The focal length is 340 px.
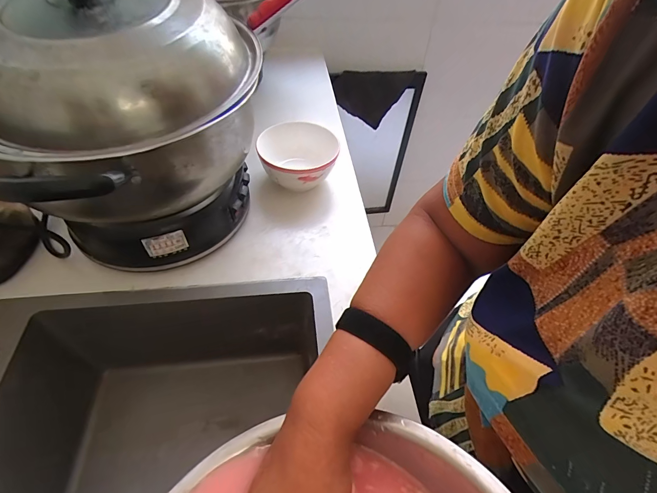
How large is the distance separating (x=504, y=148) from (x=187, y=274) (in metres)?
0.40

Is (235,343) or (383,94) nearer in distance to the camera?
(235,343)

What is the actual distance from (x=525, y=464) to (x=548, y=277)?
12.8 cm

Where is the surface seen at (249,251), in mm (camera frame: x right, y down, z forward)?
(-116, 7, 493)

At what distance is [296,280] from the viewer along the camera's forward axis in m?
0.47

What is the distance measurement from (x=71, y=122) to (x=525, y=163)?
0.36 metres

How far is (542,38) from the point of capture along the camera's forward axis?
0.20 m

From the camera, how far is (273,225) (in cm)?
52.9

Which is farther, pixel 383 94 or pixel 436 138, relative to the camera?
pixel 436 138

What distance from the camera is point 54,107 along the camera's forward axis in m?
0.29

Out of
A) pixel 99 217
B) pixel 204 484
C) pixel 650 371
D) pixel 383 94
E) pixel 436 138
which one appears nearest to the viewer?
pixel 650 371

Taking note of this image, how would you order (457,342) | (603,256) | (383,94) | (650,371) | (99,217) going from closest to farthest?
(650,371), (603,256), (99,217), (457,342), (383,94)

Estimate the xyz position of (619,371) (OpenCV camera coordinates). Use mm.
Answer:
(142, 61, 165)

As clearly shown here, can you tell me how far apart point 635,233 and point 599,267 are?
0.03m

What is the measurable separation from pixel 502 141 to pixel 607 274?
102mm

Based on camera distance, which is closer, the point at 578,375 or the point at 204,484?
the point at 578,375

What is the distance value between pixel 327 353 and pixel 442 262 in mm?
126

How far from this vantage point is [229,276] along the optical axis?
0.47 m

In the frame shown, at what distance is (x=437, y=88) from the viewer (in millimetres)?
1050

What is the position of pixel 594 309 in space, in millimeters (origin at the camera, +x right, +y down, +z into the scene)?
(138, 33, 176)

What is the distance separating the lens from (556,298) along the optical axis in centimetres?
20.5

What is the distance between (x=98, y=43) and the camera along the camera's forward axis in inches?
11.55

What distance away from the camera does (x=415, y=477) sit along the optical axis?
0.886 feet
